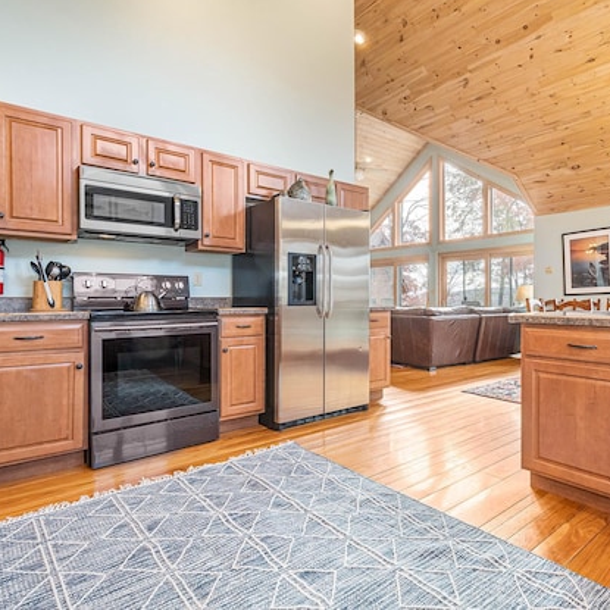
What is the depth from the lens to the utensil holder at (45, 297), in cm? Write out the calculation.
Opposite edges: (31, 296), (63, 296)
Real span across the line of sight ≈ 19.6 cm
Apparent span = 63 − 31 = 32 px
Focal length ≈ 420 px
Distance from the camera = focal length × real span ÷ apparent span = 420 × 19.6 ÷ 32 = 257.2 cm
